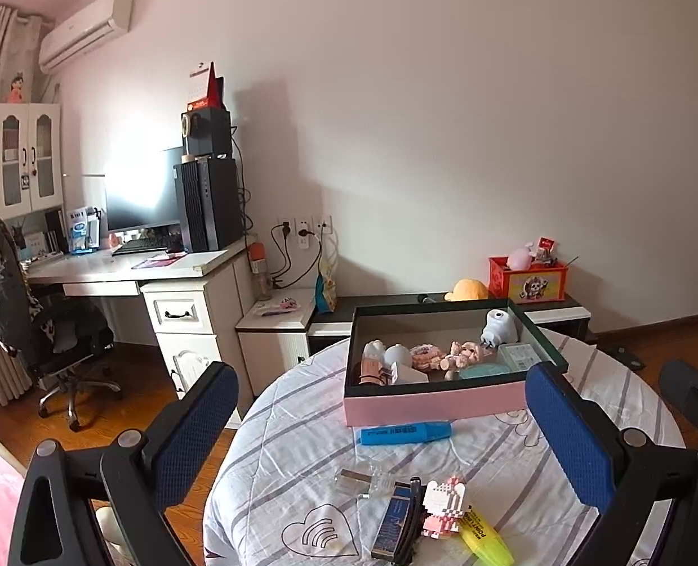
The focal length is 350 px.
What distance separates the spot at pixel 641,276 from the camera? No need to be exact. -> 148 cm.
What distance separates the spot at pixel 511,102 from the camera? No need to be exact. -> 131 cm.
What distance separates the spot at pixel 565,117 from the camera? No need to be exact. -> 129 cm.
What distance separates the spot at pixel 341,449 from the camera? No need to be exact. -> 36 cm.
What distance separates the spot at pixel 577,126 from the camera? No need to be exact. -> 130 cm.
